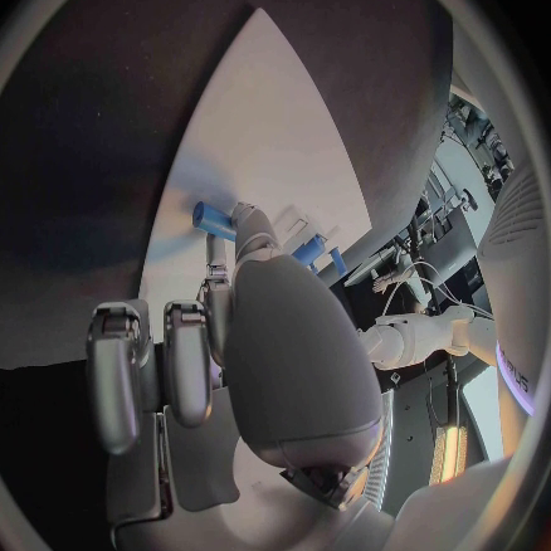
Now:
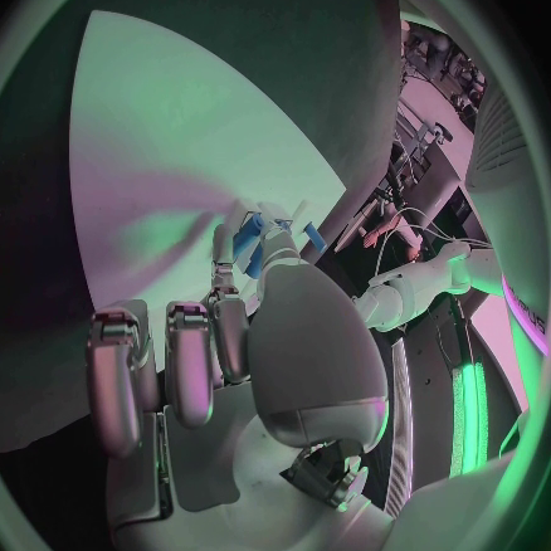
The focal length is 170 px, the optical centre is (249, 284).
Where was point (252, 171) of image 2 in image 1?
[310, 187]
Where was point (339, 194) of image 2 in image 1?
[365, 230]
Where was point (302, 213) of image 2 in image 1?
[334, 236]
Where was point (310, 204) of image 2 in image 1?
[341, 230]
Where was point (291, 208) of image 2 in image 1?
[326, 228]
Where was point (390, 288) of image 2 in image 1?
[394, 330]
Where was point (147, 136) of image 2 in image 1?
[254, 126]
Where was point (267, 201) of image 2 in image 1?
[311, 216]
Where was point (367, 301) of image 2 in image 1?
[372, 335]
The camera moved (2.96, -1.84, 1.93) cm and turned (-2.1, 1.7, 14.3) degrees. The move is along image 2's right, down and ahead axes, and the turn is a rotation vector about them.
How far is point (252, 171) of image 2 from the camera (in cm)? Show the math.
Match in image 1: (310, 187)
Lens distortion: too large to triangulate
Estimated depth ≈ 11.9 cm
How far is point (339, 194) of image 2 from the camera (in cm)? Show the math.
Match in image 1: (365, 230)
Lens distortion: too large to triangulate
Estimated depth ≈ 28.6 cm
